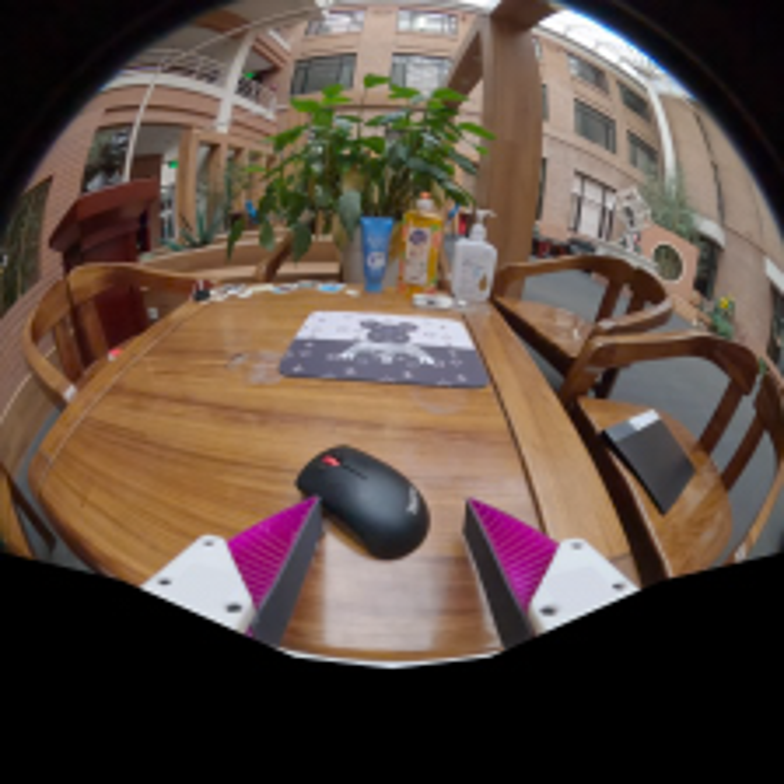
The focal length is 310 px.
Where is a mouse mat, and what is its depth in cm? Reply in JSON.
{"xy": [383, 348], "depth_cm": 40.9}
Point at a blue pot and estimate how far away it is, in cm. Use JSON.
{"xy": [376, 250], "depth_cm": 58.1}
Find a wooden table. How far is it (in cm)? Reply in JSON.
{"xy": [176, 439], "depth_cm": 23.8}
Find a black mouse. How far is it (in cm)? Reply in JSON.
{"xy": [362, 498], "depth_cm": 18.3}
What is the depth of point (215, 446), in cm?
23.9
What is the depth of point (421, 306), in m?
0.555
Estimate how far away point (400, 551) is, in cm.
17.3
